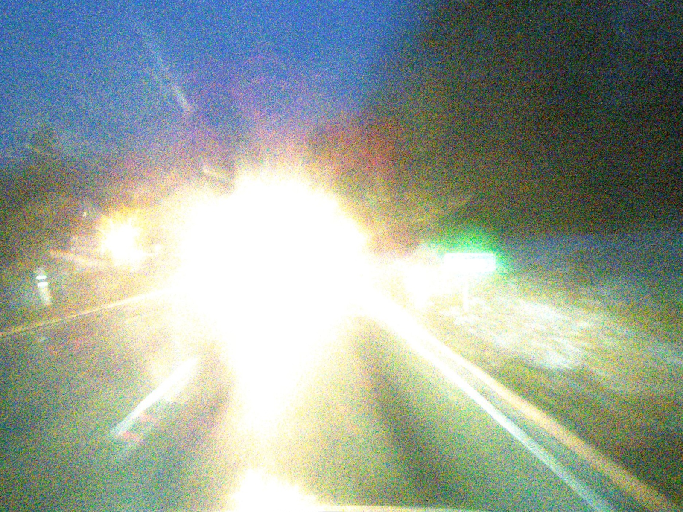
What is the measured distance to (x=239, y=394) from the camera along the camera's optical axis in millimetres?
7307

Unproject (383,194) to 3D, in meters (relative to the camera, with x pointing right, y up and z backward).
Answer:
(4.07, 5.60, -66.28)

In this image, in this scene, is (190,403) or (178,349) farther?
(178,349)

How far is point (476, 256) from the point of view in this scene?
15.6 m

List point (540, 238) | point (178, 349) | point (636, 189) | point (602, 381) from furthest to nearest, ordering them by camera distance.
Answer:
point (540, 238) → point (636, 189) → point (178, 349) → point (602, 381)

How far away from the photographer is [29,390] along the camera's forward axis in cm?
735

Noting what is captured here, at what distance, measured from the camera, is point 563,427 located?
5941 millimetres

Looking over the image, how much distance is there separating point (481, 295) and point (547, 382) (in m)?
7.74

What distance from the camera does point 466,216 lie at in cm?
1561

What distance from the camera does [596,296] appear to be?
34.3 ft

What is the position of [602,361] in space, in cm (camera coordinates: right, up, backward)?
(308, -119, -819)

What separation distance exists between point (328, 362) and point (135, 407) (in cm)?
334

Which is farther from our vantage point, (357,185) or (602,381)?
(357,185)

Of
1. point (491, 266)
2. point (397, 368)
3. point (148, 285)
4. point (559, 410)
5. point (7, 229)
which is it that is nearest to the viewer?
point (559, 410)

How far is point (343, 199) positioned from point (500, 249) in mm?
51208

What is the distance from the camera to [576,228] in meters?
17.2

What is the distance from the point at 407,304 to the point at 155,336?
766 cm

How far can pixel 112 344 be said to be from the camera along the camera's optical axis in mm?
11173

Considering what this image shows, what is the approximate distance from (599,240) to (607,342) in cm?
542

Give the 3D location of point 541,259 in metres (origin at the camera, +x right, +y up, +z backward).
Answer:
(4.39, -0.07, -15.22)

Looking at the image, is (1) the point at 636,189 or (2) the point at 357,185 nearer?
(1) the point at 636,189

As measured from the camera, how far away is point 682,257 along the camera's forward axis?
31.5 ft

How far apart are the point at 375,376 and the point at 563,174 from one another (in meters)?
11.8
